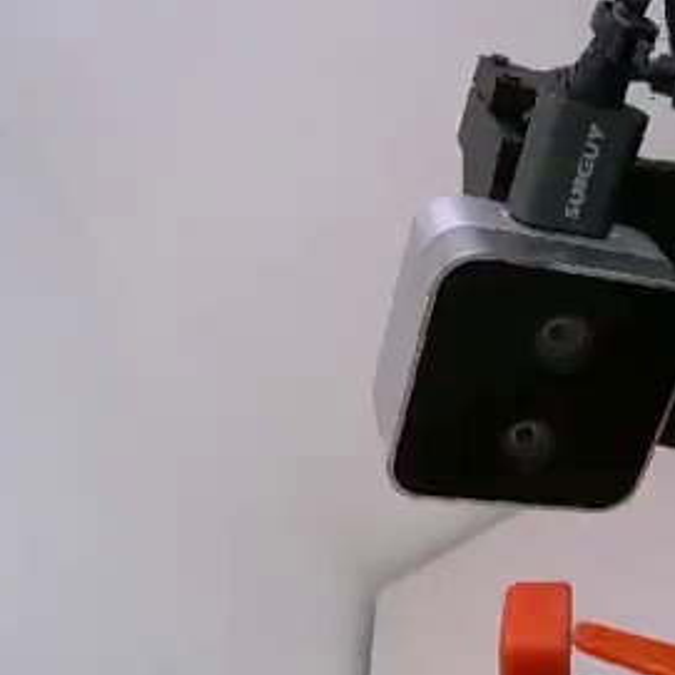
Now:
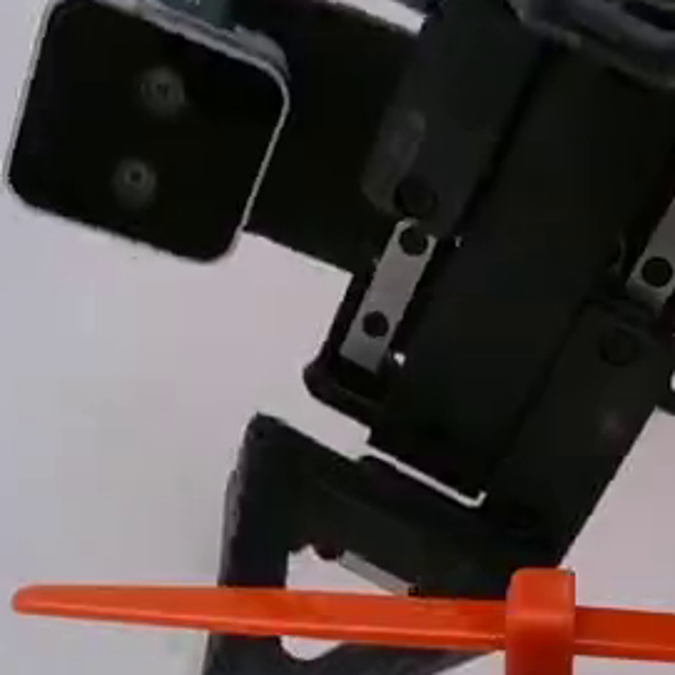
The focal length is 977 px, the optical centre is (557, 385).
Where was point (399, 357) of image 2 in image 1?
moved
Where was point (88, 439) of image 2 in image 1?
[223, 485]
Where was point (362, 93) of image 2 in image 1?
moved
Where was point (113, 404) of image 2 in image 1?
[239, 448]
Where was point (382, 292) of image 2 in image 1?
moved
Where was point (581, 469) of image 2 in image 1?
moved
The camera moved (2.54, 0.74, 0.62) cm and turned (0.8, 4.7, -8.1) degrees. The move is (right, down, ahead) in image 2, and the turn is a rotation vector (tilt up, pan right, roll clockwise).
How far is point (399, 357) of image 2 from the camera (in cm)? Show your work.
Match in image 1: it moved, so can't triangulate
Depth ~ 20.0 cm
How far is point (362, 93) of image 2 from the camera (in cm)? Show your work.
Match in image 1: it moved, so can't triangulate
Depth ~ 18.6 cm
